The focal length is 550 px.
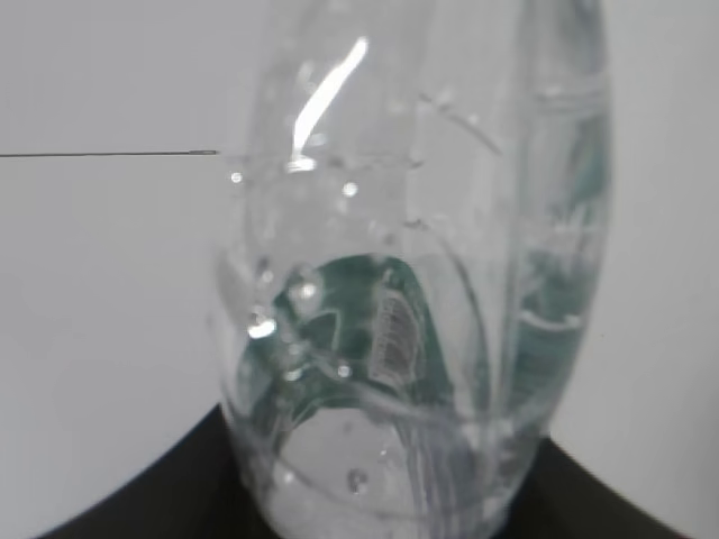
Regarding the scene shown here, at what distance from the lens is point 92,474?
362 millimetres

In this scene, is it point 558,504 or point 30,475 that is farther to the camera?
point 30,475

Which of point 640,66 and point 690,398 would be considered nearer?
point 690,398

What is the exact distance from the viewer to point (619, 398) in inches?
11.55

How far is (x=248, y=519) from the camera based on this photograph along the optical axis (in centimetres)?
9.8

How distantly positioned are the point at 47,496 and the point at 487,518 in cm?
36.2

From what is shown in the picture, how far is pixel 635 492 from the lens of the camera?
0.279 meters

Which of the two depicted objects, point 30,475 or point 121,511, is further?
point 30,475

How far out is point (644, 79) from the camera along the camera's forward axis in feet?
0.890

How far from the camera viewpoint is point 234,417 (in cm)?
9.5

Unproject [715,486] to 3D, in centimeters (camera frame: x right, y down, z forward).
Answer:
(14.2, 9.4, 22.2)

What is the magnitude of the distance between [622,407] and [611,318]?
4.6cm

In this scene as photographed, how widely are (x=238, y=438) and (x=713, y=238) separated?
21.3cm

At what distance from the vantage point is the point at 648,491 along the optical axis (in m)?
0.268

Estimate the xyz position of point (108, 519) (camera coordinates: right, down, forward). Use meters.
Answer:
(-0.030, 0.033, 0.067)

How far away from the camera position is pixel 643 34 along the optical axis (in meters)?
0.272

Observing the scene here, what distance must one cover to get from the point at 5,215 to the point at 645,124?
0.408m
